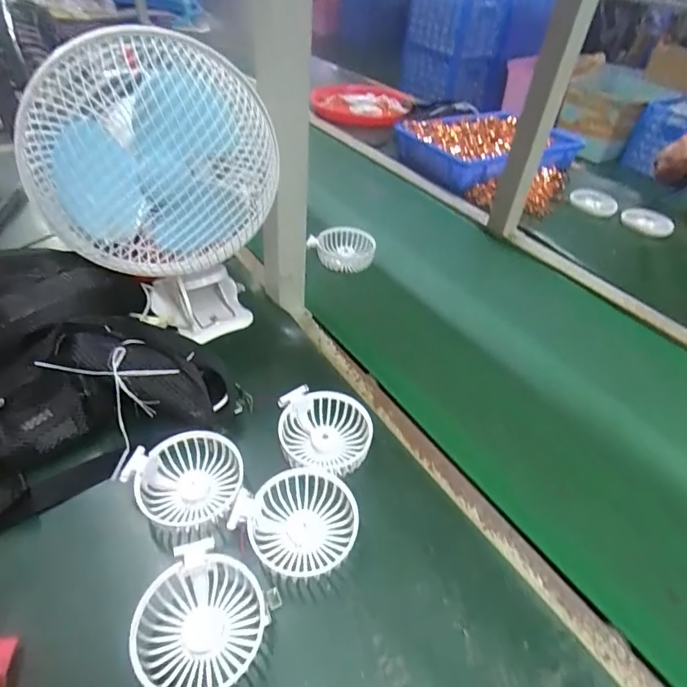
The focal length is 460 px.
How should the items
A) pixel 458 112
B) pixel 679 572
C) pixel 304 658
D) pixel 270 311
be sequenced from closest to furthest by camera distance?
1. pixel 304 658
2. pixel 679 572
3. pixel 270 311
4. pixel 458 112

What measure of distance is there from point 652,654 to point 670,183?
1.05m

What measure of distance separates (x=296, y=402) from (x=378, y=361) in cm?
23.9

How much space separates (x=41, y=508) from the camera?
0.41 metres

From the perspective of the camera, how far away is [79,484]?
42.1 centimetres

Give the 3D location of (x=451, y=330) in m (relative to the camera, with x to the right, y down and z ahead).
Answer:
(0.151, -0.018, 0.644)

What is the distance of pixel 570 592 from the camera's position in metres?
0.38

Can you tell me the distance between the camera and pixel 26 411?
42.3 cm

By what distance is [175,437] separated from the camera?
1.402 ft

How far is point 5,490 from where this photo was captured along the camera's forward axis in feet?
1.36

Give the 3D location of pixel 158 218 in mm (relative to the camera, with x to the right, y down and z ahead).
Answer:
(-159, -107, 397)

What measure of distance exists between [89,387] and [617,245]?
0.92 metres

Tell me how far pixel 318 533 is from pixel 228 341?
0.888ft

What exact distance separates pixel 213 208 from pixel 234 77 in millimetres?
109

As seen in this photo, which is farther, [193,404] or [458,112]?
[458,112]

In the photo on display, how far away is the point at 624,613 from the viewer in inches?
15.34

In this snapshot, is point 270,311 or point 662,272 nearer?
point 270,311

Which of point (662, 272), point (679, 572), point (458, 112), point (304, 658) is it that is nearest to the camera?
point (304, 658)

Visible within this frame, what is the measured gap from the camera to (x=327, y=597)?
366 mm

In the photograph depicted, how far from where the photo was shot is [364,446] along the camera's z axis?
0.45 metres

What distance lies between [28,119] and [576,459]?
1.908 feet

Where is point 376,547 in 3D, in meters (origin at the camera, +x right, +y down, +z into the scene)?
(0.028, 0.174, 0.395)

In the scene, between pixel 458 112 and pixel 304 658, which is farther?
pixel 458 112
